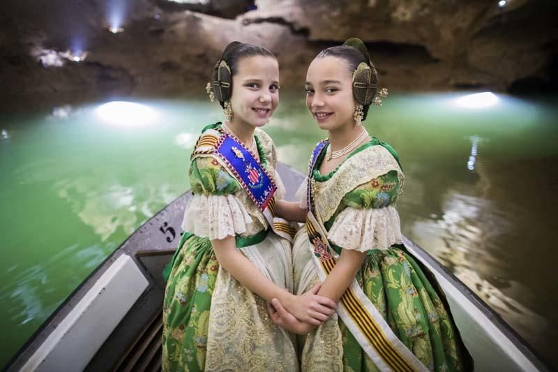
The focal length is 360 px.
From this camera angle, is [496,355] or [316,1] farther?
[316,1]

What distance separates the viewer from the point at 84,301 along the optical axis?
62.7 inches

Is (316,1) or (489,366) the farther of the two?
(316,1)

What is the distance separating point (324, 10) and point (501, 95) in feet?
18.0

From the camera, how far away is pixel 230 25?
10789 millimetres

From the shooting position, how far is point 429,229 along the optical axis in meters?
3.57

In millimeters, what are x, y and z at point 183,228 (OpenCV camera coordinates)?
(-345, 153, 1280)

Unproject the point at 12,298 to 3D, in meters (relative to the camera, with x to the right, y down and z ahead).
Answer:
(-2.00, 0.84, 2.67)

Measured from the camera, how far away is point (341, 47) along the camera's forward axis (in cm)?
119

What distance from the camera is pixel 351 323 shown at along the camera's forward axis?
45.7 inches

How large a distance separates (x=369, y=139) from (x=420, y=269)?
1.70ft

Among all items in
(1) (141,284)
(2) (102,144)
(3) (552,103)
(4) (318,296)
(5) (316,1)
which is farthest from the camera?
(5) (316,1)

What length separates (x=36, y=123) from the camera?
7078 millimetres

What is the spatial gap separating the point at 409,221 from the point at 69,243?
3386mm

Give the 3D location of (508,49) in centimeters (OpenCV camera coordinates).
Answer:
(634, -376, 985)

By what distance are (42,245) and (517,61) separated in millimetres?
11582

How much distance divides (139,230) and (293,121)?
587 cm

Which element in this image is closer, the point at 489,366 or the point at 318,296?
the point at 318,296

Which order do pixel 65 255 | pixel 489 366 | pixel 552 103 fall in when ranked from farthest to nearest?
1. pixel 552 103
2. pixel 65 255
3. pixel 489 366

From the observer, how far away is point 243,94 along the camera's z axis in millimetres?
1234

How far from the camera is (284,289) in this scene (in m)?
1.24

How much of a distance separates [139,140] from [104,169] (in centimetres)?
155

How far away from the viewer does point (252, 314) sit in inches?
47.8
